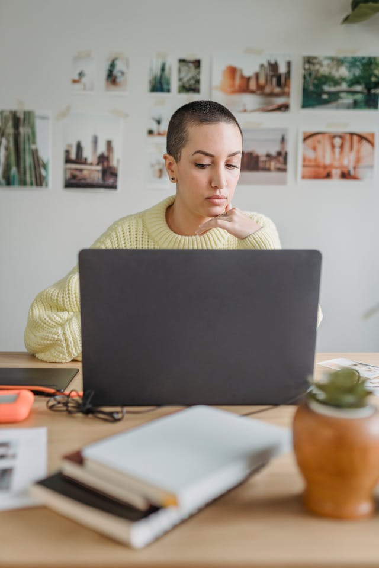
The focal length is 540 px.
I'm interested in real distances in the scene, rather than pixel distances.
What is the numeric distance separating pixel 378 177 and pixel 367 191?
0.29 feet

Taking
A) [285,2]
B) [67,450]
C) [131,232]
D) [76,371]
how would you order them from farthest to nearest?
[285,2]
[131,232]
[76,371]
[67,450]

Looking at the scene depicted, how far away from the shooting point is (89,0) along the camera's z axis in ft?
8.63

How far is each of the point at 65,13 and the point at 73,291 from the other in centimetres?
183

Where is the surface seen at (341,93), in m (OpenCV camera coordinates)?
(0.76, -0.95, 2.71)

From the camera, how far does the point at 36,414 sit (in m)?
0.91

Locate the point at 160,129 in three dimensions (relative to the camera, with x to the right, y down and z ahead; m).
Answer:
(-0.15, -0.77, 2.70)

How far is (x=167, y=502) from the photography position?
1.70 feet

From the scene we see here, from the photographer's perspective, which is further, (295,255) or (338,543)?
(295,255)

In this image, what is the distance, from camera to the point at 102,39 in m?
2.65

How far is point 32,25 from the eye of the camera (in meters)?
2.64

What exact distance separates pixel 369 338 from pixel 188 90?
1.57 metres

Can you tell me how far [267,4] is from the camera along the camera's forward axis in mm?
2648

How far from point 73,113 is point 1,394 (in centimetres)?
205

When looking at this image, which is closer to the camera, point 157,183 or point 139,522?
point 139,522

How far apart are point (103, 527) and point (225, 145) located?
115 cm

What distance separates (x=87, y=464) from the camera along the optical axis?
0.58 metres

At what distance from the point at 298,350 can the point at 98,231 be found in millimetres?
2030

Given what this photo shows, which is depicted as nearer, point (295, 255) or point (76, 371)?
point (295, 255)

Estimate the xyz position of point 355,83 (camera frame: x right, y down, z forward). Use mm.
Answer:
(822, -994, 2695)

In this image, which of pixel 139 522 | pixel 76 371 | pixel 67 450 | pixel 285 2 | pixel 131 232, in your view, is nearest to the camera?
pixel 139 522

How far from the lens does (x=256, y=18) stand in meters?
2.65

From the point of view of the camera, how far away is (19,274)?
9.14ft
